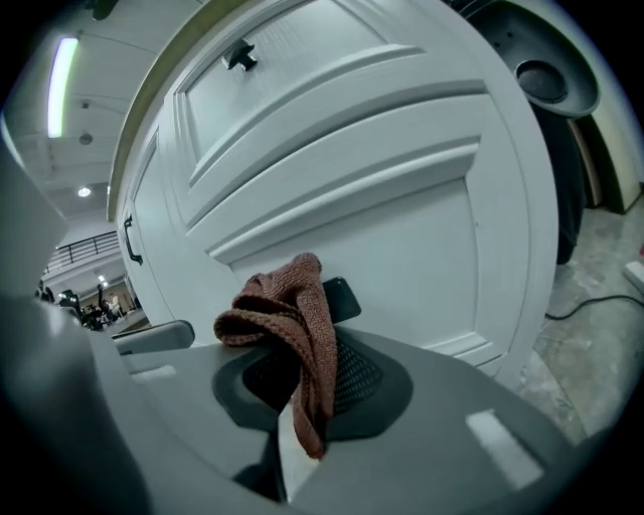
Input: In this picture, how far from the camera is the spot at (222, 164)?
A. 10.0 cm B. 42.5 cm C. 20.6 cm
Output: A
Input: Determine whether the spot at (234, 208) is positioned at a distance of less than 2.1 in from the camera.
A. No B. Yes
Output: A
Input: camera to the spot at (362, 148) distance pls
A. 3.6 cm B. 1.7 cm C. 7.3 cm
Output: C
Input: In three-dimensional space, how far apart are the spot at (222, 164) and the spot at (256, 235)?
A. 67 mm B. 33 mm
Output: A
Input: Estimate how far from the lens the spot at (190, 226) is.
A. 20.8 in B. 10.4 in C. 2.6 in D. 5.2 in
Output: D
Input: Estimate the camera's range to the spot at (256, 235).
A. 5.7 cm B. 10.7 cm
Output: B
